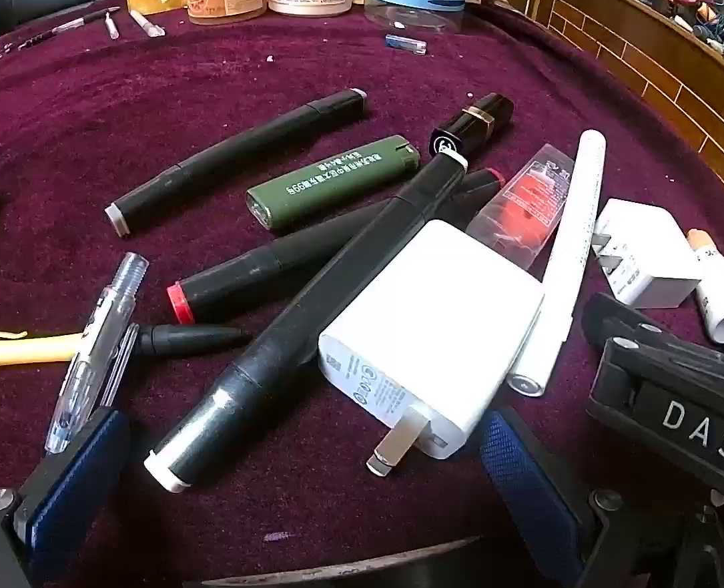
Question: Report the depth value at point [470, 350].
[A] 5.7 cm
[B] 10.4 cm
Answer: [B]

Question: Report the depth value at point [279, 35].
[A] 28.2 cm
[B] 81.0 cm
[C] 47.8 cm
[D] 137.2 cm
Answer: [A]

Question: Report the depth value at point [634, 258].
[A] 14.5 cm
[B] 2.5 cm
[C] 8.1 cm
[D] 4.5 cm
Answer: [A]

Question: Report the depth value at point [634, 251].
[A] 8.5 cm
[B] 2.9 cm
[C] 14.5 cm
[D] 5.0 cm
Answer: [C]

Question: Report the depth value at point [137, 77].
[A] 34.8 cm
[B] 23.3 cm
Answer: [B]

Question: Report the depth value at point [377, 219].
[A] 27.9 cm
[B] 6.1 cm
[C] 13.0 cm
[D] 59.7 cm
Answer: [C]

